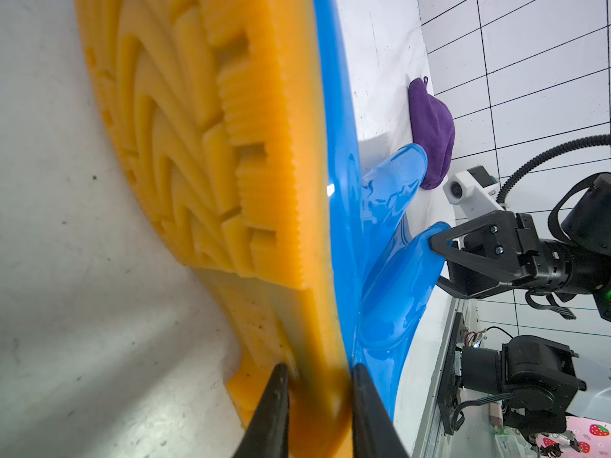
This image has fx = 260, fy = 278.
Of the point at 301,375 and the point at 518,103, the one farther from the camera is the point at 518,103.
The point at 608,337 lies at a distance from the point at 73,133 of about 34.6 inches.
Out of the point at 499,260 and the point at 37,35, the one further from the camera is the point at 499,260.
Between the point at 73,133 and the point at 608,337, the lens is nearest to the point at 73,133.
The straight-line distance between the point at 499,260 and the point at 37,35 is 12.4 inches.
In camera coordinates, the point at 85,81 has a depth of 3.4 inches.
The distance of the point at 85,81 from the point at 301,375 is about 4.5 inches.
